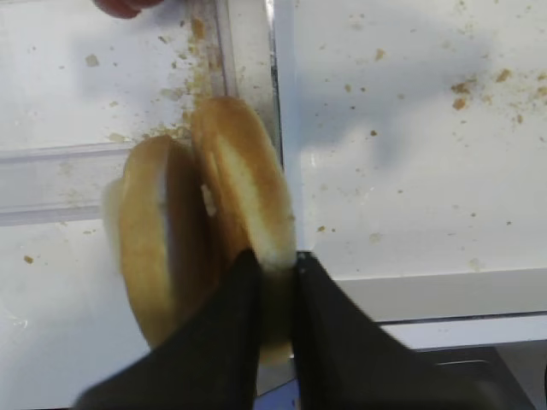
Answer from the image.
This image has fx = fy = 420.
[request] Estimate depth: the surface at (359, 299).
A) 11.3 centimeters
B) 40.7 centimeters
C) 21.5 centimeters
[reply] C)
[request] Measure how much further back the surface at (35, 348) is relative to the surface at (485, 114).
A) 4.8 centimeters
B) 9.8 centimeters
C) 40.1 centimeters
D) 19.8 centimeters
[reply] A)
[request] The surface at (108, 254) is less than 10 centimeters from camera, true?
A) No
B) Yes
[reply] A)
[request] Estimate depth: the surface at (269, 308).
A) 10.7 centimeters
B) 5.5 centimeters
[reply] A)
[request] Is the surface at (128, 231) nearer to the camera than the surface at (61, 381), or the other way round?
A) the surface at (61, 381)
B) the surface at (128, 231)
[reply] B)
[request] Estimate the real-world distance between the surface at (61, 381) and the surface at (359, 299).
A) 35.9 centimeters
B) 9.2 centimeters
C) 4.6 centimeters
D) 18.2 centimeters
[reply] D)
